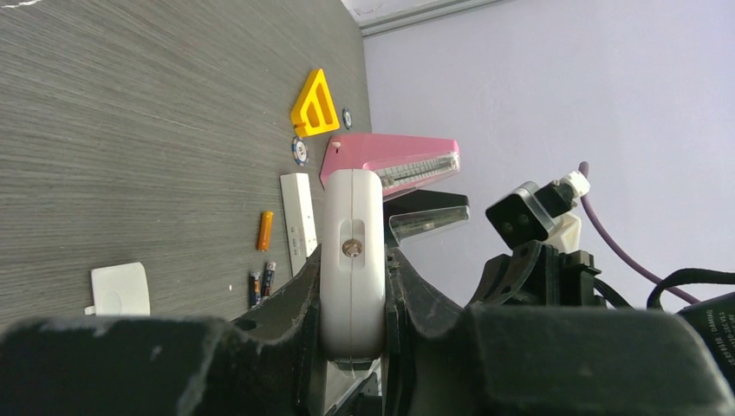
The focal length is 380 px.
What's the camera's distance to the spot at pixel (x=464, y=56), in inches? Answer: 33 in.
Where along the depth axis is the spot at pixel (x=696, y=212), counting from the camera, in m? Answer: 0.69 m.
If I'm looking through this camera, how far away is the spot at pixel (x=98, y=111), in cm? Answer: 24 cm.
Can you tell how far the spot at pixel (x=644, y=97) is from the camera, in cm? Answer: 72 cm.
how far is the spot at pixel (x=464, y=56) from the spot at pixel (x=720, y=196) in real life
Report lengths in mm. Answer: 558 mm.
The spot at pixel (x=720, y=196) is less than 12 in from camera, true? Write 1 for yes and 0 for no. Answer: 0
